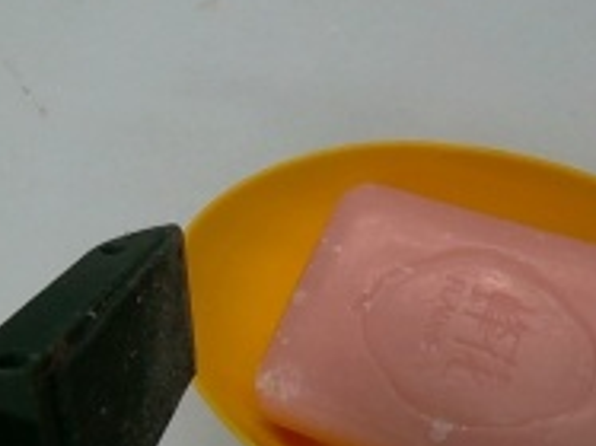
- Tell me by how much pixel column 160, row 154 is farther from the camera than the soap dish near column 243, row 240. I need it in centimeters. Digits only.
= 8.3
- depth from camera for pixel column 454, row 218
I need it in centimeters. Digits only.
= 13.3
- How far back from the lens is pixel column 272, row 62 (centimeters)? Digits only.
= 24.1
